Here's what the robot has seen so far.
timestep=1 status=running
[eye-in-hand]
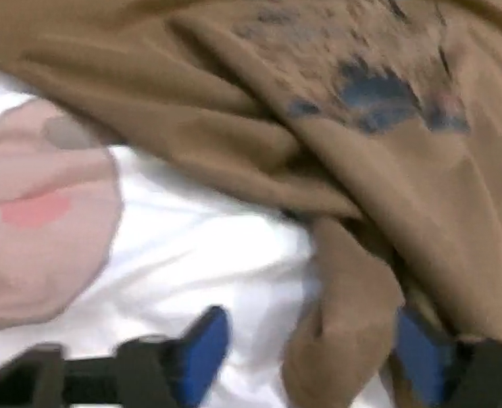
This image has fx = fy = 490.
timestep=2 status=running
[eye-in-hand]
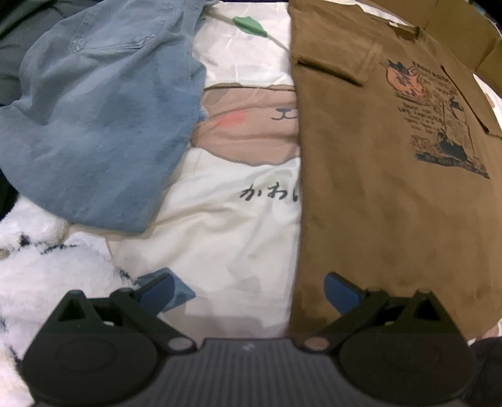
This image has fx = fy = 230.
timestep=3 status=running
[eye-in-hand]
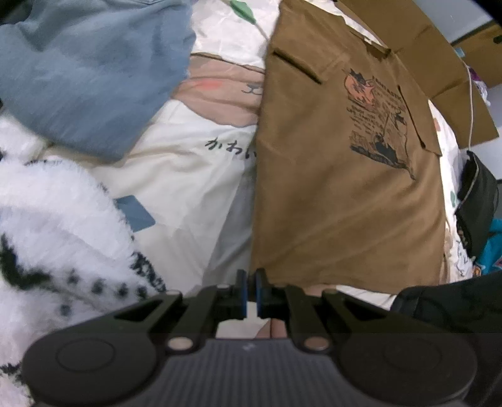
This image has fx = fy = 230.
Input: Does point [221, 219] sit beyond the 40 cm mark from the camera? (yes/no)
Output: No
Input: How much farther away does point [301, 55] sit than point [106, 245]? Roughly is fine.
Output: 18 cm
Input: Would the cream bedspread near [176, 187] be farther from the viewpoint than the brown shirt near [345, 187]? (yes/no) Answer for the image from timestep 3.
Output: No
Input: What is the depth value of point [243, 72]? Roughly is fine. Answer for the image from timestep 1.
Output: 28 cm
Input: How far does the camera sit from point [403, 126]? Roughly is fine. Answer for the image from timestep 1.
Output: 31 cm
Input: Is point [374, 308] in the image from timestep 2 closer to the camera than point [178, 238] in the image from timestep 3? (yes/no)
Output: Yes
